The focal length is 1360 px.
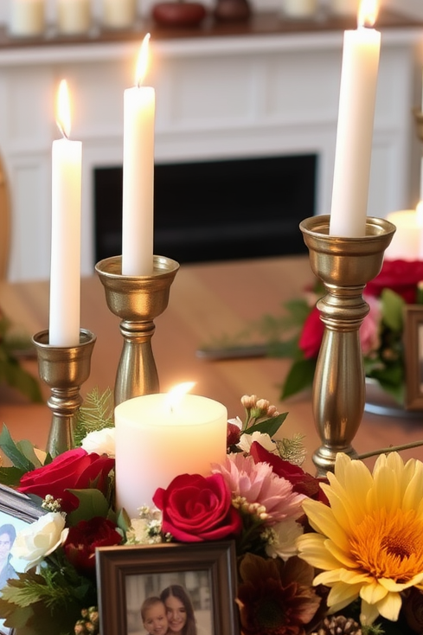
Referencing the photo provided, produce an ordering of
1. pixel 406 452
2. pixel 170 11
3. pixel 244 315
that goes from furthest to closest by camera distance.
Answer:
pixel 170 11 → pixel 244 315 → pixel 406 452

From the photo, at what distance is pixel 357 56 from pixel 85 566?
0.36 m

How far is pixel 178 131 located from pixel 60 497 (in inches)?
98.3

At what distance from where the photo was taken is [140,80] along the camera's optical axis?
2.99ft

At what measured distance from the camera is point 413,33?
10.9ft

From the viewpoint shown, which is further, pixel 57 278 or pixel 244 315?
pixel 244 315

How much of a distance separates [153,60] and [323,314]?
2317 mm

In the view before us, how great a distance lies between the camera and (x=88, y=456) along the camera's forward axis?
90 cm

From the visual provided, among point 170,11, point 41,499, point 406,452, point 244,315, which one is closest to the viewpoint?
point 41,499

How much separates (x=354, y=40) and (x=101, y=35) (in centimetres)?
237

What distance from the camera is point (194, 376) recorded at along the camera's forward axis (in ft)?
5.22

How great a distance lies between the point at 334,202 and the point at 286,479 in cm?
18

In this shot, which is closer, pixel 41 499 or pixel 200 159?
pixel 41 499

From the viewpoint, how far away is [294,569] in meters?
0.85

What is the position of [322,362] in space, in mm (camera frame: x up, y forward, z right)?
(-31, 938, 76)

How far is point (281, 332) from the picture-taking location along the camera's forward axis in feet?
5.67

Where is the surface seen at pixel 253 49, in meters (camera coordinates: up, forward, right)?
(0.64, 3.25, 0.10)

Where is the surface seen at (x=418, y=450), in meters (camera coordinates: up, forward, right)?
(-0.14, 1.40, 0.21)

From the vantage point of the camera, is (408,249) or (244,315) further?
(244,315)

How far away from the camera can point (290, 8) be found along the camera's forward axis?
11.1ft

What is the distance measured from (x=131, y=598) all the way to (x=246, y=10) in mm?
2674

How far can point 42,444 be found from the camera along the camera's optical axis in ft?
4.57

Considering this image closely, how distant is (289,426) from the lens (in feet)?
4.68
